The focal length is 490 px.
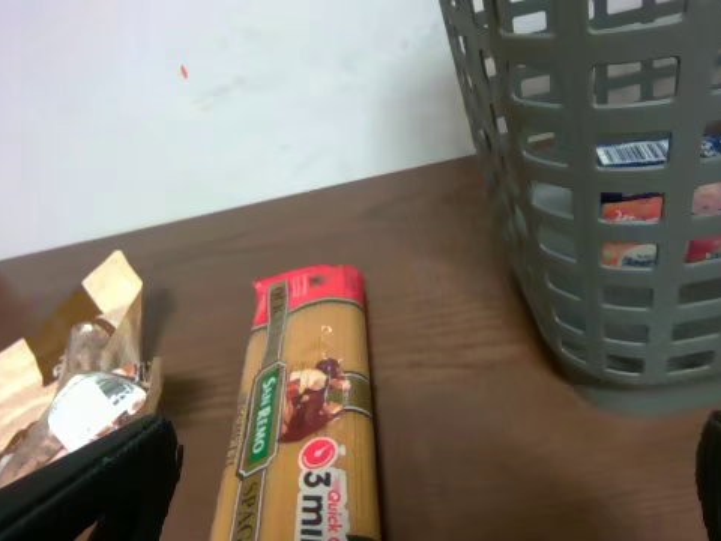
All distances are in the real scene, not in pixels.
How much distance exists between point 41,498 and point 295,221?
50.9 cm

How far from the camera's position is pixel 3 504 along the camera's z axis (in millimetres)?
66

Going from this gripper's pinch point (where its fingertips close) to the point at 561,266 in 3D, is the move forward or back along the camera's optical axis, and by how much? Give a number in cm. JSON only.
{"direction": "forward", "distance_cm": 11.4}

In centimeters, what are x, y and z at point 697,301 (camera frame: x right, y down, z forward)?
(15.2, 1.4, 20.6)

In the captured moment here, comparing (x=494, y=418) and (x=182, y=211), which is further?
(x=182, y=211)

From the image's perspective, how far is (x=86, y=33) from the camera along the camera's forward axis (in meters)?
0.545

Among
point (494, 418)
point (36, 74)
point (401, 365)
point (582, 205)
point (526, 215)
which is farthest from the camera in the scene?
point (36, 74)

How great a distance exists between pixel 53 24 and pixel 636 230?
2.002 ft

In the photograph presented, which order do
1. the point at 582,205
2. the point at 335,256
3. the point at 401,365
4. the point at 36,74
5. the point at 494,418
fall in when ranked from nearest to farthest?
the point at 582,205 < the point at 494,418 < the point at 401,365 < the point at 335,256 < the point at 36,74

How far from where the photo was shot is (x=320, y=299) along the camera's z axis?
1.218 ft

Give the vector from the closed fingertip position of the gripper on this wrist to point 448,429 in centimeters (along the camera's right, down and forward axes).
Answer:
(4.3, 6.0, 18.9)

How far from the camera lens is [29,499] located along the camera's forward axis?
68mm

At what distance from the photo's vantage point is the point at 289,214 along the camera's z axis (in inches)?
23.18

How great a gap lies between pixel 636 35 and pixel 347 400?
225 millimetres

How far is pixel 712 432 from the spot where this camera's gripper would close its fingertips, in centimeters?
5.4

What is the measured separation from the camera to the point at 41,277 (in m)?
0.621

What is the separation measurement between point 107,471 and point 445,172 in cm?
53.7

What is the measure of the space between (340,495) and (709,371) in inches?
7.64

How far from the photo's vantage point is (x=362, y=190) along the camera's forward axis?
594 mm

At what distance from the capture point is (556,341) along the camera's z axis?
25.7cm

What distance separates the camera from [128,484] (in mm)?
86

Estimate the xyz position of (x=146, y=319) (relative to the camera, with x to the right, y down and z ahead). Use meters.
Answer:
(-0.199, 0.046, 0.477)

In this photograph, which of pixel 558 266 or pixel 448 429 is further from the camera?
pixel 448 429

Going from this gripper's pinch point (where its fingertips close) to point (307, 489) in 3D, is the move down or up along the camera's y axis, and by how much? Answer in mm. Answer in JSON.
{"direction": "down", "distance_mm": 72}

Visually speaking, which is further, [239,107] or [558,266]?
[239,107]

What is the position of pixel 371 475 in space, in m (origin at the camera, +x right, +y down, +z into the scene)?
(0.006, 0.105, 0.250)
